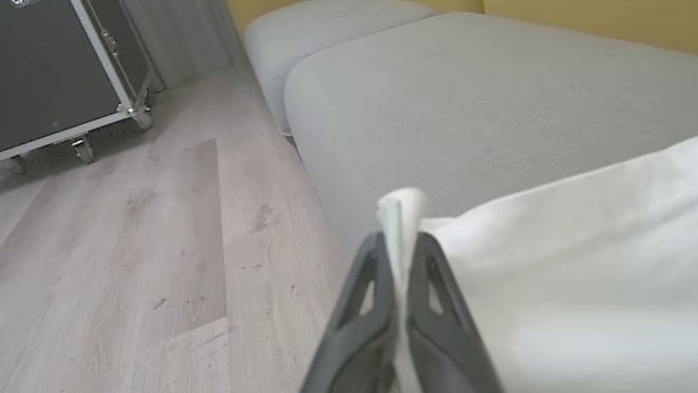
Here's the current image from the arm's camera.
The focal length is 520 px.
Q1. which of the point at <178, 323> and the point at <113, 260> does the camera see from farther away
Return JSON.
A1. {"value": "point at <113, 260>"}

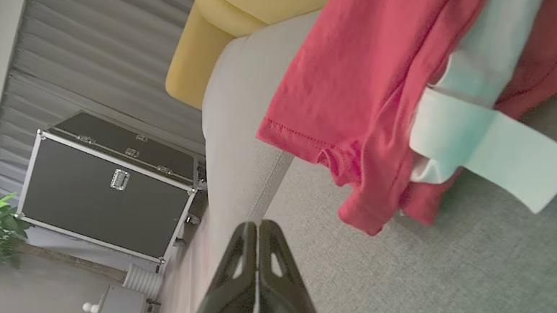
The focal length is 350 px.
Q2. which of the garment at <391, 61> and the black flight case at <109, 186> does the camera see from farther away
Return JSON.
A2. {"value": "black flight case"}

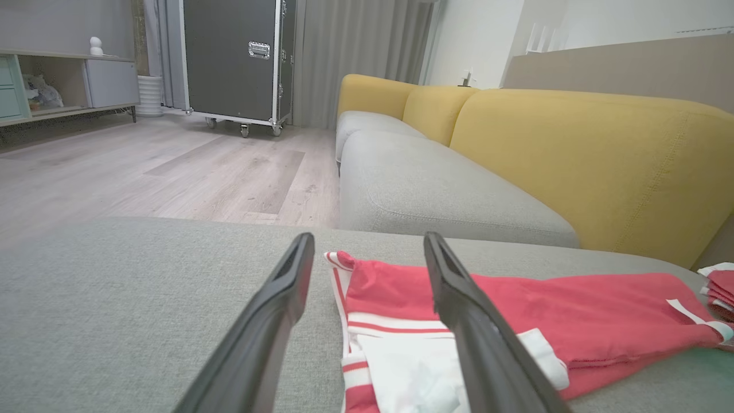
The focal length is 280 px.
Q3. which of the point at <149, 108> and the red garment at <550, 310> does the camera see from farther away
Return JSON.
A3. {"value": "point at <149, 108>"}

